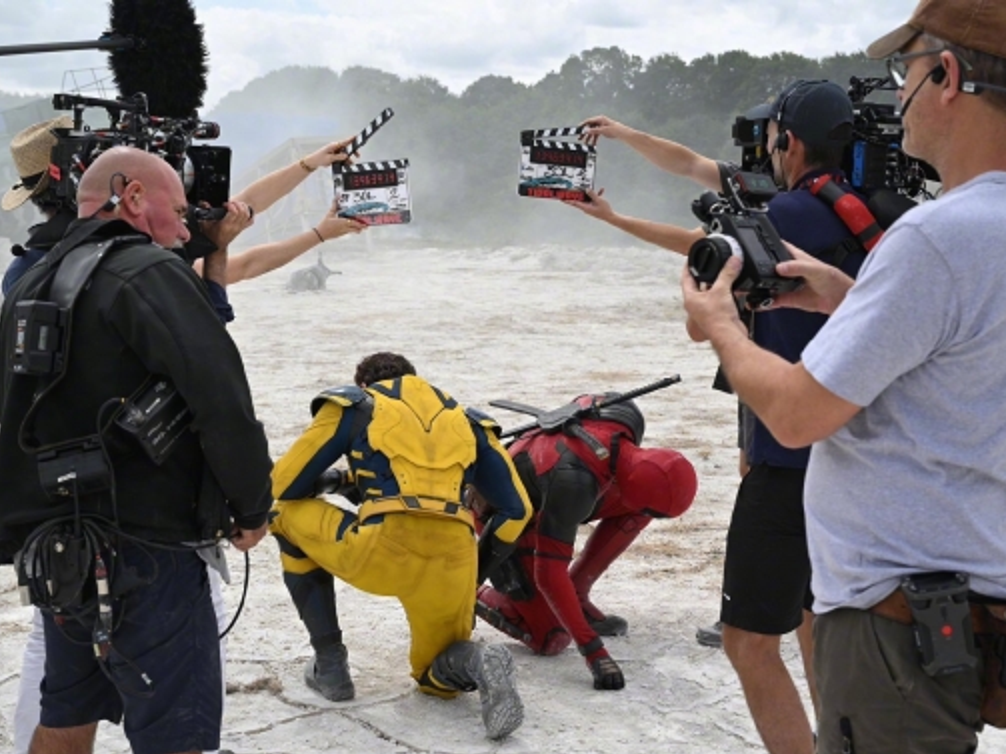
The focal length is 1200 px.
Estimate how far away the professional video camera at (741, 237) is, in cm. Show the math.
Edge pixels: (749, 171), (749, 308)
Physical size ≈ 25.0 cm
Size in the image = 308 − 171 = 137 px
Distance from the camera = focal length × physical size / size in the image = 1200 × 25.0 / 137 = 219.0 cm
